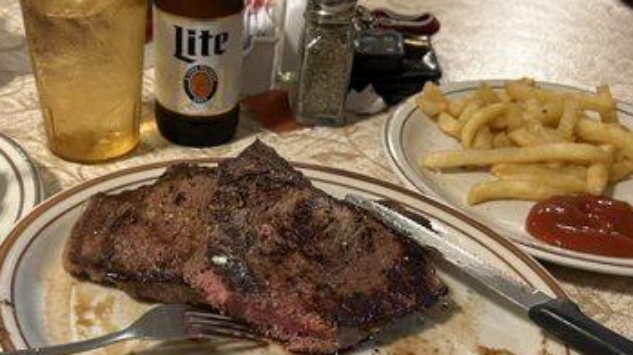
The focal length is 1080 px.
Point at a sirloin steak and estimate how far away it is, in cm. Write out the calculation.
Location: (254, 250)
Edges: (80, 218), (443, 287)
Size in the image = √((443 - 80)² + (287 - 218)²) = 369 px
Real size ≈ 17.8 cm
Distance from the camera = focal length · real size / size in the image = 1080 · 17.8 / 369 = 52.1 cm
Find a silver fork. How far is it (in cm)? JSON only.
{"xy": [146, 326], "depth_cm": 49.6}
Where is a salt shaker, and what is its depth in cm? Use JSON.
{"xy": [294, 11], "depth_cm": 69.8}
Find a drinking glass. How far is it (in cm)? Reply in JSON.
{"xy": [82, 9], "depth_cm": 61.7}
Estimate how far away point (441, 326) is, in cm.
52.3
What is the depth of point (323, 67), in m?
0.69
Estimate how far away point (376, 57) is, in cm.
71.4
